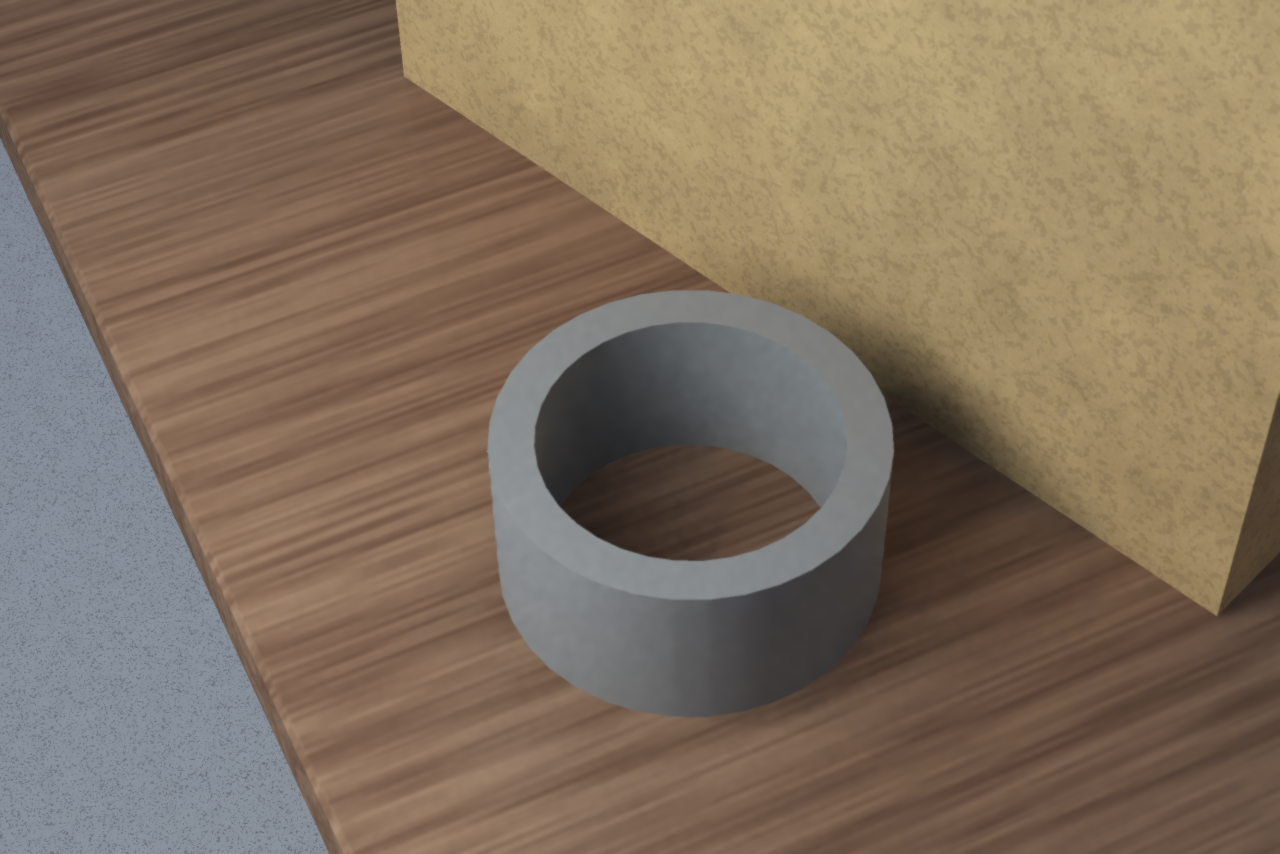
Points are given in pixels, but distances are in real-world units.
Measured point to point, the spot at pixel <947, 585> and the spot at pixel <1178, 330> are 3.9 in apart.
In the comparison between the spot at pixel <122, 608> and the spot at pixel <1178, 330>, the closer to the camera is the spot at pixel <1178, 330>.
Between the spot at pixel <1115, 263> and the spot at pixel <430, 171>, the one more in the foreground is the spot at pixel <1115, 263>.
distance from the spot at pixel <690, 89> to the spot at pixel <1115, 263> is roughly 5.4 in
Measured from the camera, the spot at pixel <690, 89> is 25.9 in away.
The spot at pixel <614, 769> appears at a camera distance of 23.6 in.
